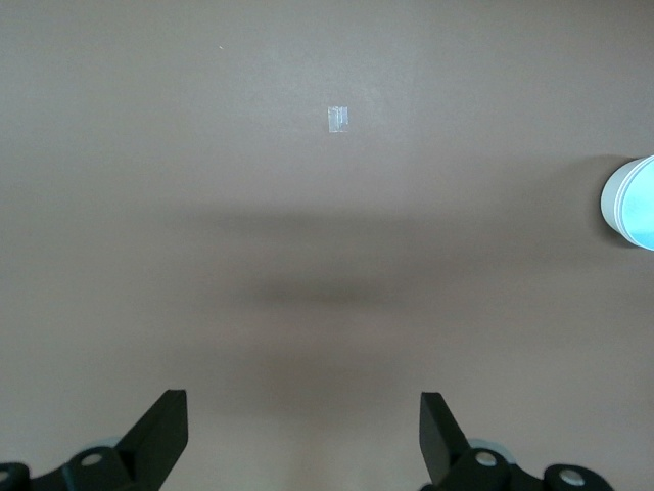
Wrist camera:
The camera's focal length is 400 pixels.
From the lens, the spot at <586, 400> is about 60 cm away.
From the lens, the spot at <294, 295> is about 55 cm away.
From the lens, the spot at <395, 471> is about 63 cm away.
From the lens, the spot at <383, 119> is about 49 cm away.
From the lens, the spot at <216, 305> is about 55 cm away.
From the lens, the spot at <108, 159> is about 50 cm away.
